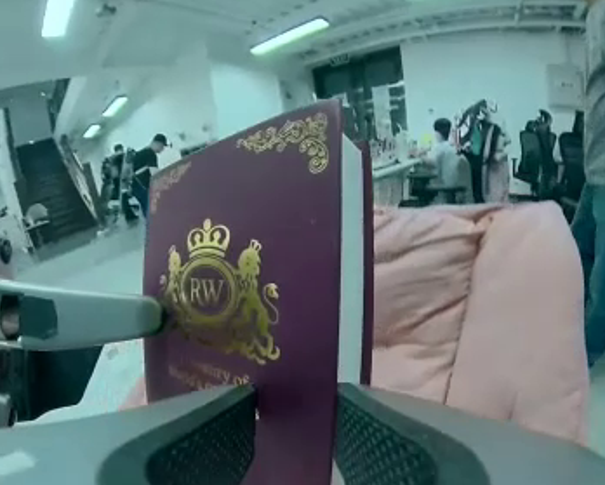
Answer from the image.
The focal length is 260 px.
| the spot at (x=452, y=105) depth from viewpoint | 362.0 centimetres |
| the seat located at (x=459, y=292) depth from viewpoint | 35.5 centimetres |
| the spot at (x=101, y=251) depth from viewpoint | 311.2 centimetres |
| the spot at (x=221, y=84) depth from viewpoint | 332.8 centimetres |
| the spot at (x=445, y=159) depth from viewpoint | 164.7 centimetres |
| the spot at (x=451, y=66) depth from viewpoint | 340.9 centimetres |
